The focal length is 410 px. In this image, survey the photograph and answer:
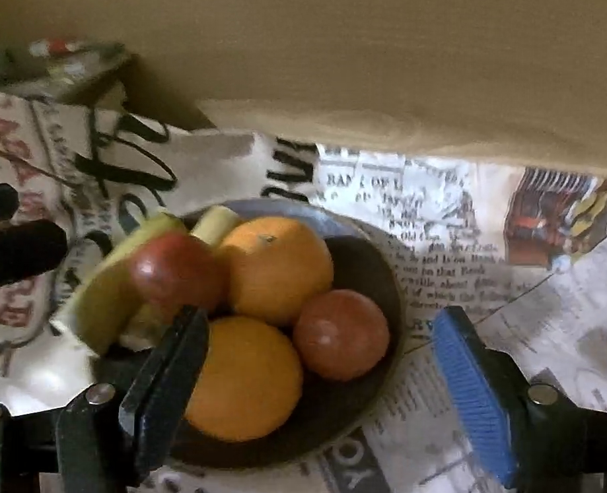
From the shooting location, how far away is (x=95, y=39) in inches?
12.29

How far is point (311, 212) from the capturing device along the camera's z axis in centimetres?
28.4

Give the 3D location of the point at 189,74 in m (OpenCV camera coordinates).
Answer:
(-0.099, -0.145, 0.318)

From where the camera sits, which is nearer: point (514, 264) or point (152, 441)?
point (152, 441)

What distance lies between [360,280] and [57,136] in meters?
0.242

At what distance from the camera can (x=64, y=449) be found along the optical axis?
6.0 centimetres

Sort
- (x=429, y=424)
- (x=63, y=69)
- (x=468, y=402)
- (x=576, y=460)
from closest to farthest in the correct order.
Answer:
(x=576, y=460) → (x=468, y=402) → (x=429, y=424) → (x=63, y=69)

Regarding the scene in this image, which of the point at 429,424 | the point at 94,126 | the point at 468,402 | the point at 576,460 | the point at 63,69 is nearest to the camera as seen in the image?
the point at 576,460

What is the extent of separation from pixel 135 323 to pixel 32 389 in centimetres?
10.9

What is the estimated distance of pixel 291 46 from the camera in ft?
0.902

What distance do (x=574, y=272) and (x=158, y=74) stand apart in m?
0.380

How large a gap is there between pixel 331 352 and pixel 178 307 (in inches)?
2.98

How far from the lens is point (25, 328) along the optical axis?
0.842 feet

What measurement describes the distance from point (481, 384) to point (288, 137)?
289 millimetres

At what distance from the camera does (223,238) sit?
0.251 m

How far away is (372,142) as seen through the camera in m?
0.315

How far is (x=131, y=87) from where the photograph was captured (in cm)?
34.3

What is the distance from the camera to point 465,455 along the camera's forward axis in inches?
7.06

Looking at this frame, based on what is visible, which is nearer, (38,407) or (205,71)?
(38,407)

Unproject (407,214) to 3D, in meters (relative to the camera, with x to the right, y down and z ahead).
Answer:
(0.082, -0.024, 0.312)

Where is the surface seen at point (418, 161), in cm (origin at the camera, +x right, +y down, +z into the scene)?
(9.0, -6.6, 30.6)

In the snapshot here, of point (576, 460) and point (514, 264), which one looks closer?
point (576, 460)

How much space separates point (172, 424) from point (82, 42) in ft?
1.214
